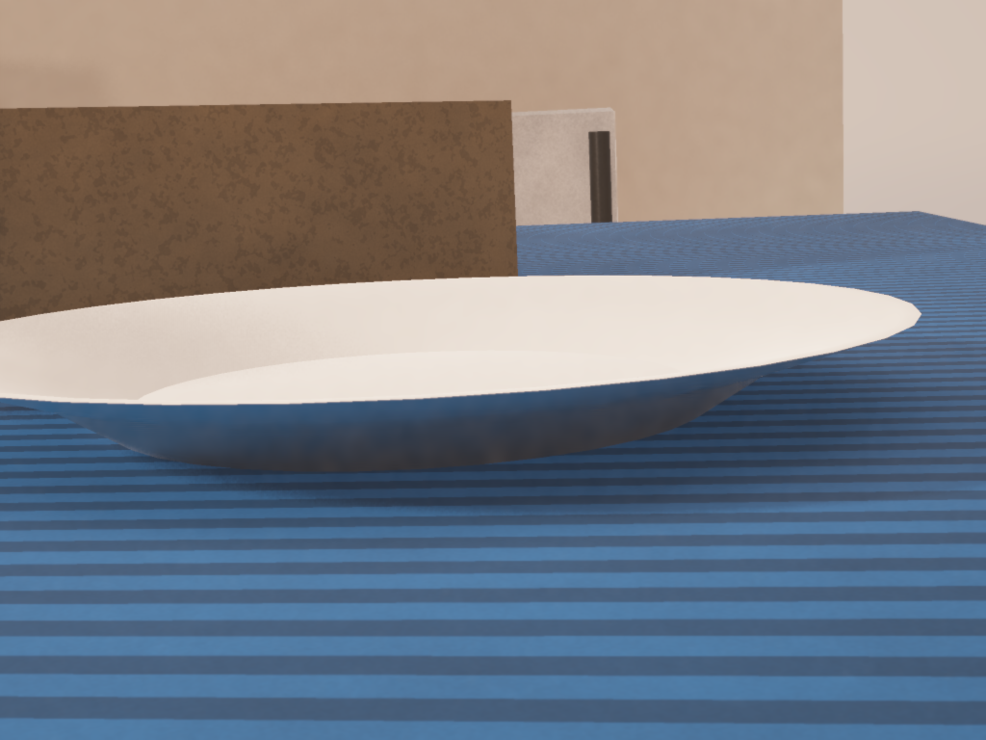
Camera distance of the spot at [175, 95]? Answer in a sentence.
The depth of the spot at [175, 95] is 4.09m.
Camera distance of the plate at [423, 359]? Answer in a sentence.
The depth of the plate at [423, 359] is 0.34m.
Camera distance of the spot at [542, 56]? Answer in a sentence.
The depth of the spot at [542, 56] is 4.84m.
Camera distance of the spot at [402, 32]? Answer in a sentence.
The depth of the spot at [402, 32] is 4.51m.
Camera distance of the spot at [966, 355]? Answer in a sentence.
The depth of the spot at [966, 355] is 0.34m.
Camera distance of the spot at [325, 160]? Answer in a sentence.
The depth of the spot at [325, 160] is 0.53m.
